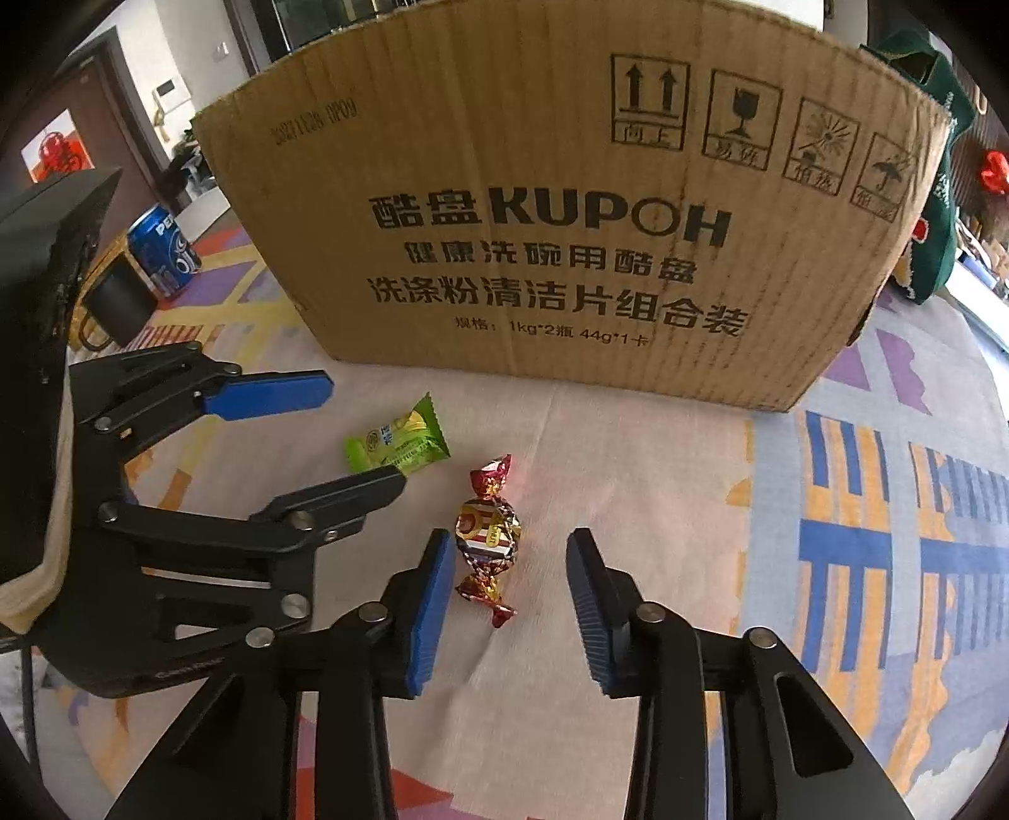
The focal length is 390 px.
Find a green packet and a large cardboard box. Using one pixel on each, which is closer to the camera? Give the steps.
Green packet: pixel (411, 442), depth ≈ 14.7 cm
Large cardboard box: pixel (678, 197), depth ≈ 7.6 cm
Compare the depths: 7.6 < 14.7
Closer to the camera: large cardboard box
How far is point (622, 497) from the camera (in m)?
0.139
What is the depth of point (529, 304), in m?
0.126
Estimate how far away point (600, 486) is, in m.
0.143
